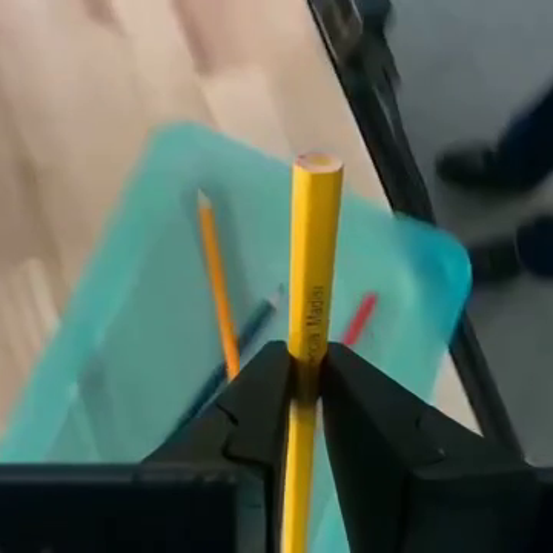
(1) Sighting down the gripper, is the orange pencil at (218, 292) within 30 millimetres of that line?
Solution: no
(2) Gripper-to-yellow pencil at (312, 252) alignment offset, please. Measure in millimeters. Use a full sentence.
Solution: To center the yellow pencil at (312, 252) on the tool axis, the gripper moves 2 millimetres left and 29 millimetres up.
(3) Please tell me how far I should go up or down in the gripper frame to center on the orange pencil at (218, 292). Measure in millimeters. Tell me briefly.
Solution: Move 58 millimetres down.
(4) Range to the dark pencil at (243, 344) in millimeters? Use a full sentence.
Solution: From where the picture was taken, the dark pencil at (243, 344) is about 312 millimetres away.
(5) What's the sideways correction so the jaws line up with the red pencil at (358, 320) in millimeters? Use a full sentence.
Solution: The left/right displacement of the red pencil at (358, 320) relative to the tool tip is 48 millimetres right.
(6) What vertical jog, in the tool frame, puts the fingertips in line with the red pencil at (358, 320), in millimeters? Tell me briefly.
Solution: It's 80 millimetres down.
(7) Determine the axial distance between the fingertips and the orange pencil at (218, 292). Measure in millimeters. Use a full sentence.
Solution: Along the gripper's pointing direction, the orange pencil at (218, 292) lies ahead of the fingertips by 193 millimetres.
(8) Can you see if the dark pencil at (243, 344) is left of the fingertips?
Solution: yes
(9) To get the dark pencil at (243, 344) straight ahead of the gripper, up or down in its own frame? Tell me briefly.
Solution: Shift down.
